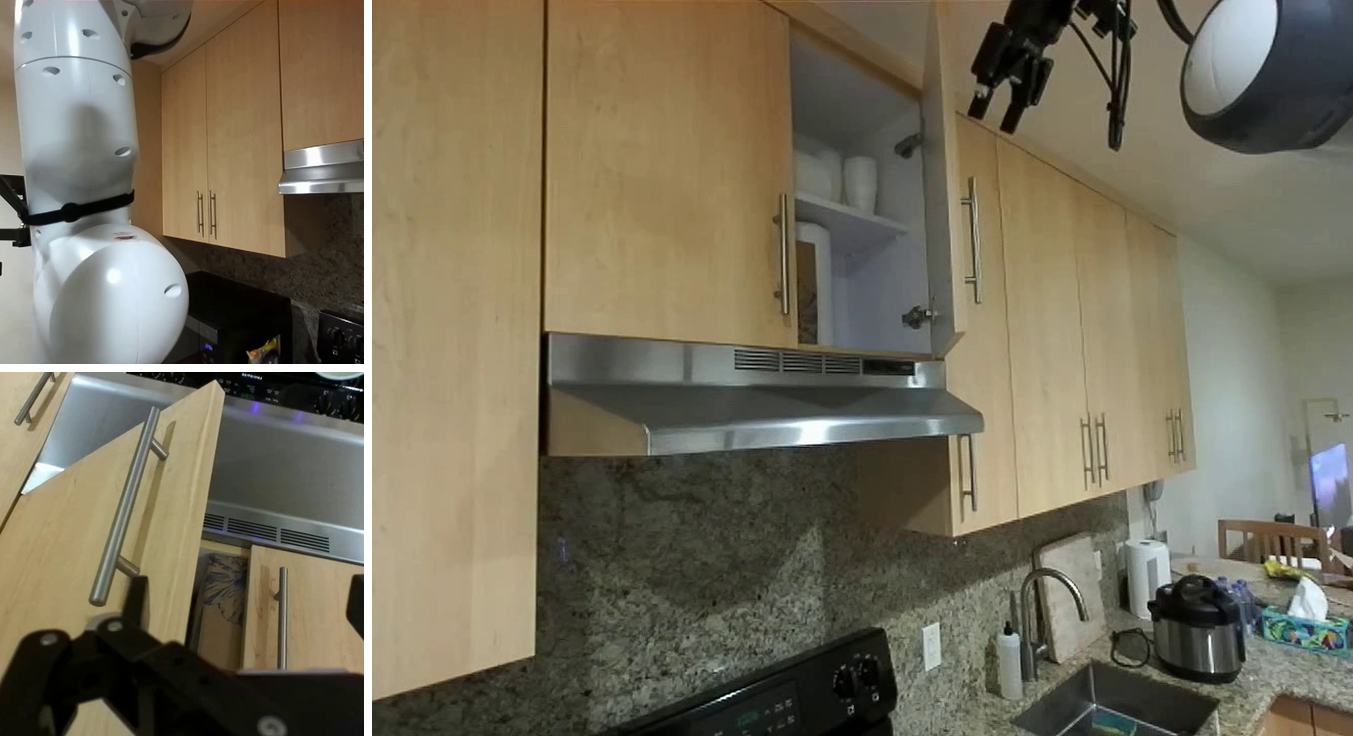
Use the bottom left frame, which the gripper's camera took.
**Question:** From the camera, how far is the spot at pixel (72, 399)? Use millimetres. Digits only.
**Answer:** 550

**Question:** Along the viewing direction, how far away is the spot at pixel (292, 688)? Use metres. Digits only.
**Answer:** 0.091

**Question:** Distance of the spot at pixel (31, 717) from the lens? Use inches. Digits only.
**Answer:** 3.1

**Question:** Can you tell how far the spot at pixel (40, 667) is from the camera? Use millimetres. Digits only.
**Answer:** 94

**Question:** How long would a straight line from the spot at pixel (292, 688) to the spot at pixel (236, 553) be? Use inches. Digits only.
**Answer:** 20.5

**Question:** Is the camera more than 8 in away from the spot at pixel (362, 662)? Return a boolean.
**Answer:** true

